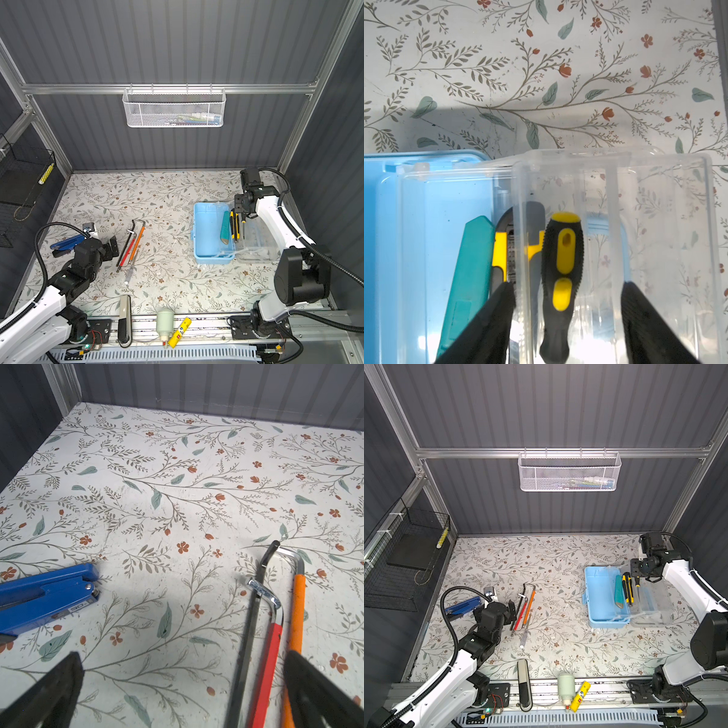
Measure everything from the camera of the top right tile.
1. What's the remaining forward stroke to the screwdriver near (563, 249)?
Approx. 1.0 in
